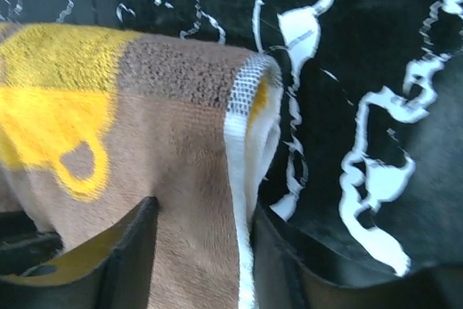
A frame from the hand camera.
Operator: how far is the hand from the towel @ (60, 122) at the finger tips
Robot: 0.071 meters.
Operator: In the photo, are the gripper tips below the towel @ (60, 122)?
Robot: Yes.
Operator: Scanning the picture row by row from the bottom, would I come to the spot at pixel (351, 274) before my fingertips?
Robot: Yes.
